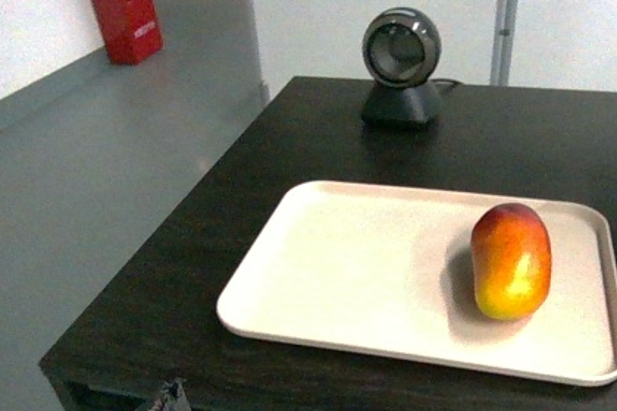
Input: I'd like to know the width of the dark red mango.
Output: 57 mm
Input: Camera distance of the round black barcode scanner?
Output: 699 mm
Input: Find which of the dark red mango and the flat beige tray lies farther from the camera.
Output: The flat beige tray
